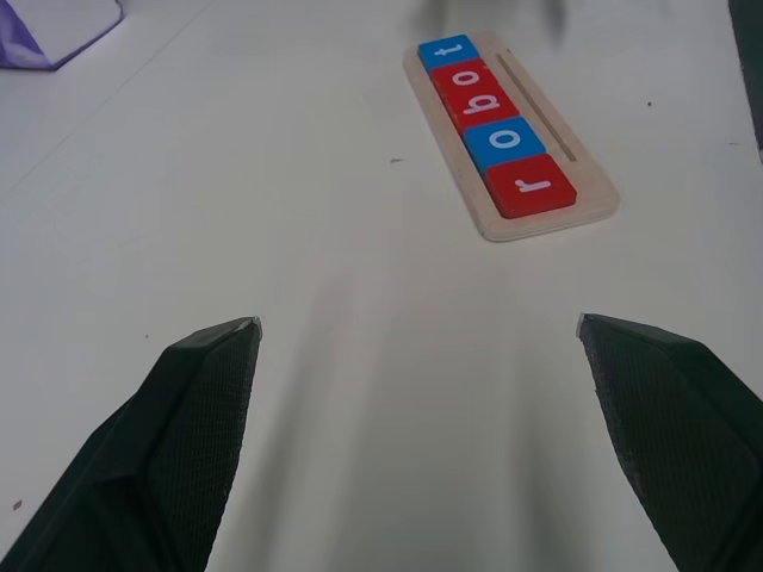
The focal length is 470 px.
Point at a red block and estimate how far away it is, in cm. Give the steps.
Pixel: (526, 187)
Opposite edges: (491, 195), (566, 178)
Size in pixels = sqrt((566 - 491)**2 + (195 - 178)**2) = 77 px
Actual size ~ 3.3 cm
Depth = focal length * actual size / size in pixels = 470 * 3.3 / 77 = 20.1 cm
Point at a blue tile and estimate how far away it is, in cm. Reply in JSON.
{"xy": [509, 140], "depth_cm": 21.7}
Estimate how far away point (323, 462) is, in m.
0.146
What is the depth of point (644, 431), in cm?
8.0
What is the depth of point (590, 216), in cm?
19.0
